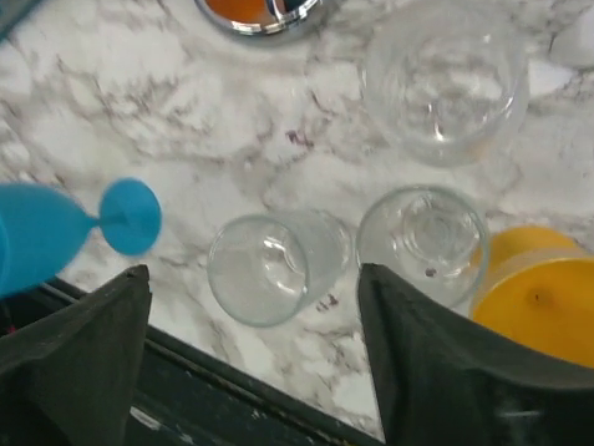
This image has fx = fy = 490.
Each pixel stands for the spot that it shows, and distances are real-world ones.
* **the spot at pixel (23, 436) to the spot at pixel (270, 51) dist:** 0.367 meters
* **the spot at pixel (457, 0) vs the spot at pixel (23, 436) depth delta:** 0.271 meters
* **camera-to-spot at pixel (270, 51) distance:** 0.395 meters
* **the spot at pixel (330, 391) depth (from camera):** 0.404 meters
* **range to the spot at pixel (369, 349):** 0.135 meters
* **the spot at pixel (502, 204) distance from viewpoint:** 0.344 meters
* **the spot at pixel (300, 52) distance from lens:** 0.386 meters
